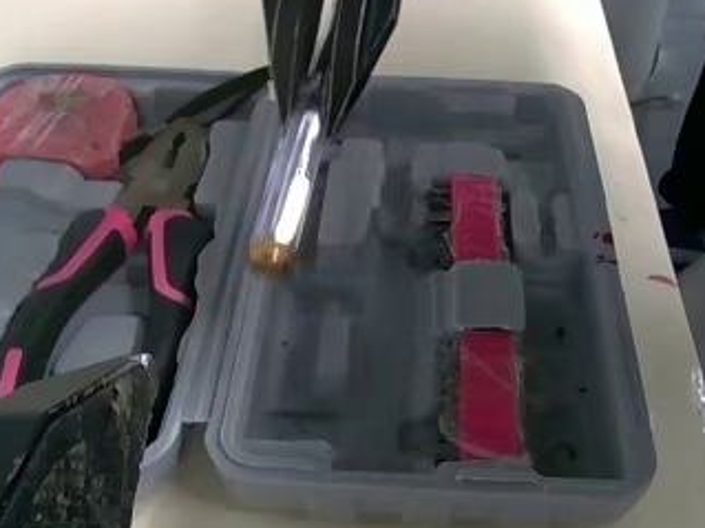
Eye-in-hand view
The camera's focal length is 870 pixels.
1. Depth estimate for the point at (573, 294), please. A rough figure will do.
0.27 meters.
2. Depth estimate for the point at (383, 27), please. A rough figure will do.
0.29 meters.
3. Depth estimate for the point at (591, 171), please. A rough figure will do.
0.31 meters.
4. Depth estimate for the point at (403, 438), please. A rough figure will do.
0.23 meters.
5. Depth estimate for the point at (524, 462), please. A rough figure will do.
0.22 meters.
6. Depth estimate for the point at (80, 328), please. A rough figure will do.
0.25 meters.
